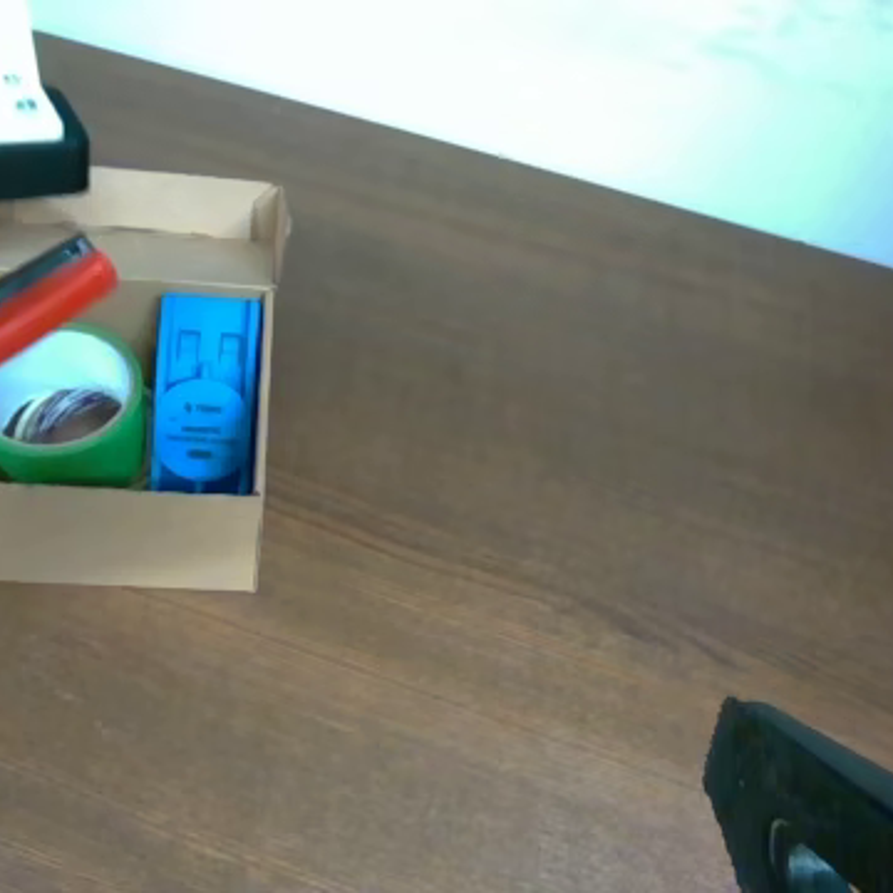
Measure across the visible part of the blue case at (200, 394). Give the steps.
True size ≈ 5.2 cm
Endpoints: (156, 392), (256, 397)
Size in pixels = √((256 − 156)² + (397 − 392)²) = 100 px
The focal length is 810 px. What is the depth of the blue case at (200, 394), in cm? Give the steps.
Depth = focal length × true size ÷ size in pixels = 810 × 5.2 ÷ 100 = 42.1 cm
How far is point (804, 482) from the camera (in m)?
0.536
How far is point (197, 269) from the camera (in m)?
0.467
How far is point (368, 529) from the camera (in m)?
0.477
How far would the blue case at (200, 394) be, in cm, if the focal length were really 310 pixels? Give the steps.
Depth = focal length × true size ÷ size in pixels = 310 × 5.2 ÷ 100 = 16.1 cm
